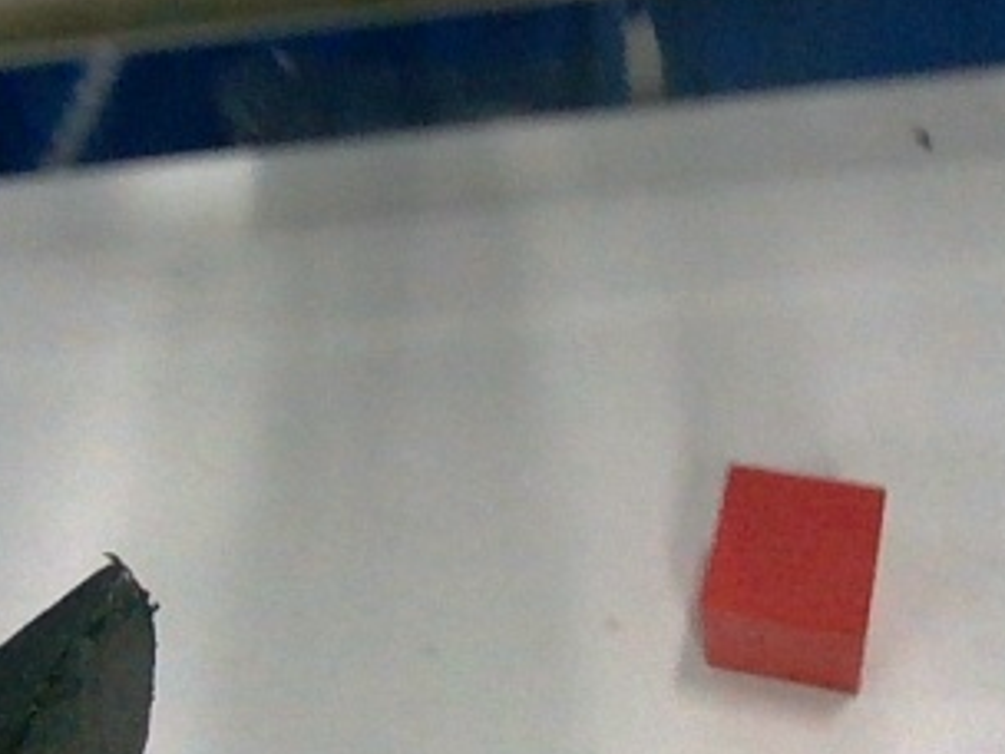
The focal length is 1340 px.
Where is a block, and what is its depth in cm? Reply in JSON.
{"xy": [791, 577], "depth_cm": 28.2}
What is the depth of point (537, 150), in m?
0.416
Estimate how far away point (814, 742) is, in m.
0.292
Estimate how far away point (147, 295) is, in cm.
40.0
